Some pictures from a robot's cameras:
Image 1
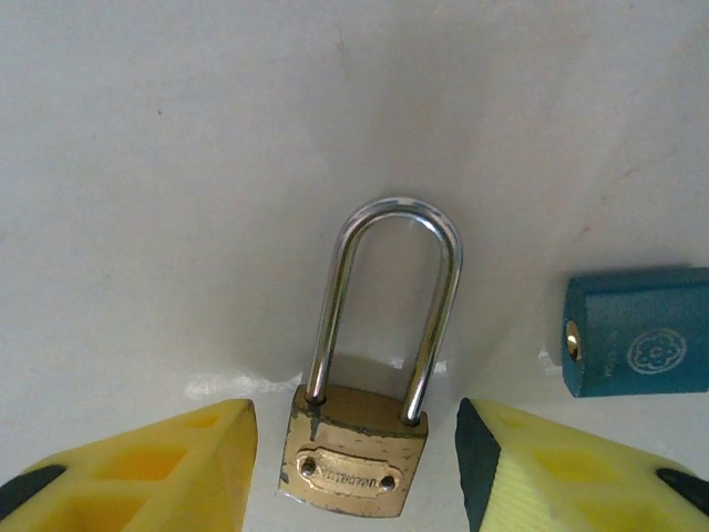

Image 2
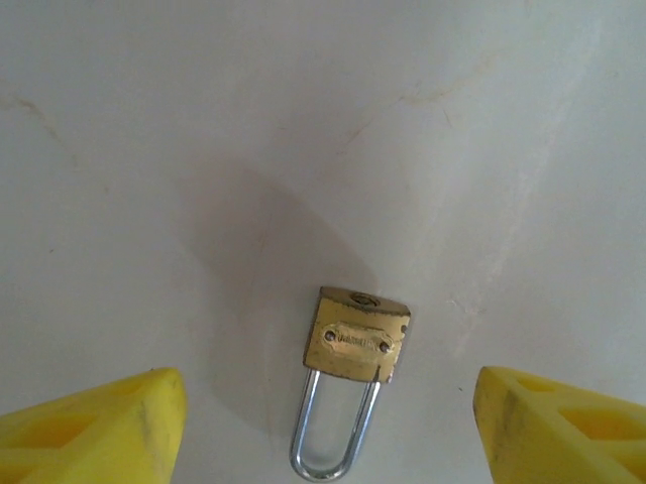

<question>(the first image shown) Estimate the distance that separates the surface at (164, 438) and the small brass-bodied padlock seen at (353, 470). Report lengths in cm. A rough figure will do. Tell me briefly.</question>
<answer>It's about 4 cm.</answer>
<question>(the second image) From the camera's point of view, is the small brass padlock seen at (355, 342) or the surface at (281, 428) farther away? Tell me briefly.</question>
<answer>The surface at (281, 428) is farther.</answer>
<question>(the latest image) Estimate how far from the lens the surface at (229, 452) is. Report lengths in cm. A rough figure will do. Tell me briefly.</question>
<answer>The surface at (229, 452) sits about 15 cm away.</answer>
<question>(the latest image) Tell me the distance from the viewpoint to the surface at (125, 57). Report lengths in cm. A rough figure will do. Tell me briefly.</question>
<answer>Around 11 cm.</answer>
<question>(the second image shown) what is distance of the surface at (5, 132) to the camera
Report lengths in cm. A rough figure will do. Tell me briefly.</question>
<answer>About 12 cm from the camera.</answer>
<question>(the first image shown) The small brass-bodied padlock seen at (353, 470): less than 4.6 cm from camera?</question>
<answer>no</answer>
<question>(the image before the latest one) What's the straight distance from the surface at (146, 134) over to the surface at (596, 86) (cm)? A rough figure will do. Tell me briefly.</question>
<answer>Best guess: 8 cm.</answer>
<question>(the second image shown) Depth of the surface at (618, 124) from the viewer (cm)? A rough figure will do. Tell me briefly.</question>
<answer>The depth is 12 cm.</answer>
